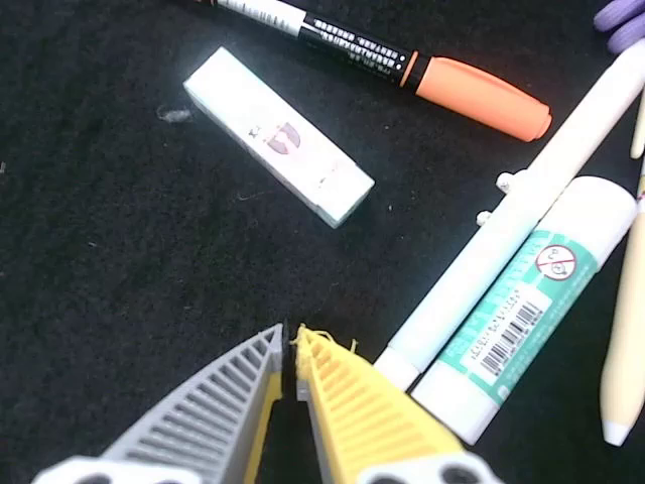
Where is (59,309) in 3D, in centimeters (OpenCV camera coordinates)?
(-7.9, 2.3, 14.5)

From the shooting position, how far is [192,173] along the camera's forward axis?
15.2 cm

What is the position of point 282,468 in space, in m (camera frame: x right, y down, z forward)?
(-0.009, 0.071, 0.142)

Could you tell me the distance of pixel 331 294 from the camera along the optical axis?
148mm

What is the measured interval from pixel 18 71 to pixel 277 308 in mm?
118

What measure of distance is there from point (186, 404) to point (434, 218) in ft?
0.313

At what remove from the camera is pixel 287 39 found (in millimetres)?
156

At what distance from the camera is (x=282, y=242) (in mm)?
150

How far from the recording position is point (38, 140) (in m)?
0.151

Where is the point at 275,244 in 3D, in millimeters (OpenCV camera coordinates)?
(-12, 2, 150)

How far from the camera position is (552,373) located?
0.148 m

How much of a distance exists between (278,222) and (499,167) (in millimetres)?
76

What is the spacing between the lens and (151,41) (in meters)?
0.155

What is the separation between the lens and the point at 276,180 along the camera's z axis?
0.495ft

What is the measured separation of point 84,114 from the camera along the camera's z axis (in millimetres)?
153

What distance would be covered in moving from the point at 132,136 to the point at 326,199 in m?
0.069

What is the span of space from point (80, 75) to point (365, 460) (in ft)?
0.482

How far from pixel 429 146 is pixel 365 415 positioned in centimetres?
9.3
